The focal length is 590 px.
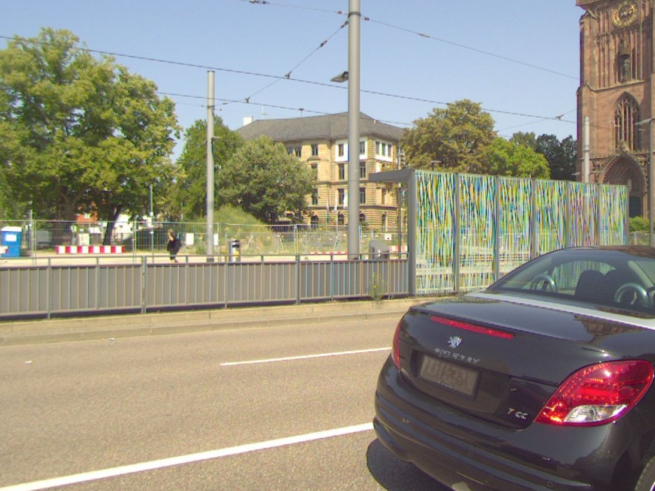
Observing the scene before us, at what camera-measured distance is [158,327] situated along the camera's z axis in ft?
31.7

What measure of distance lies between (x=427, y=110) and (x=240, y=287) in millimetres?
68506

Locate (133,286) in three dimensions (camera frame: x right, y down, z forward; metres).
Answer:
(-3.25, 0.66, 10.13)

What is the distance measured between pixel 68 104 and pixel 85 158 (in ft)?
22.7

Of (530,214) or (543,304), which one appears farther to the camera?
(530,214)

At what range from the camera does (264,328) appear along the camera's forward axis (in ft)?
32.6

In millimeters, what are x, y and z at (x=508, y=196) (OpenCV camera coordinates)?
(4361, -1134, 13943)

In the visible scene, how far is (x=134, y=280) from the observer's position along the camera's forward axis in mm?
10129

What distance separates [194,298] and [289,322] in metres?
1.74

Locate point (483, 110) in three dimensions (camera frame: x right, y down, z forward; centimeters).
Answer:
(2035, -1684, 7548)

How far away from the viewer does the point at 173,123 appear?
2534 inches

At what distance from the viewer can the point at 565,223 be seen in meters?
15.1

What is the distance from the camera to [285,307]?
11199 millimetres

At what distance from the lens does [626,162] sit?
7519 centimetres

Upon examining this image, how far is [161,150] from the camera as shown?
210 ft

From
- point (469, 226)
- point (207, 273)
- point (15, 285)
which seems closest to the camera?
point (15, 285)

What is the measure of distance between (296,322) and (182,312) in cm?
197

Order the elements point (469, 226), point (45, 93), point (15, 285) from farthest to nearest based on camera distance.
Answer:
point (45, 93) > point (469, 226) > point (15, 285)

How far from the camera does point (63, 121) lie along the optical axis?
56.7 meters

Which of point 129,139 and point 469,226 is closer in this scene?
point 469,226

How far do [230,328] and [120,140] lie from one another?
2156 inches

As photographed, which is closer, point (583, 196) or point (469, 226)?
point (469, 226)

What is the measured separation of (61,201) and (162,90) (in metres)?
16.9
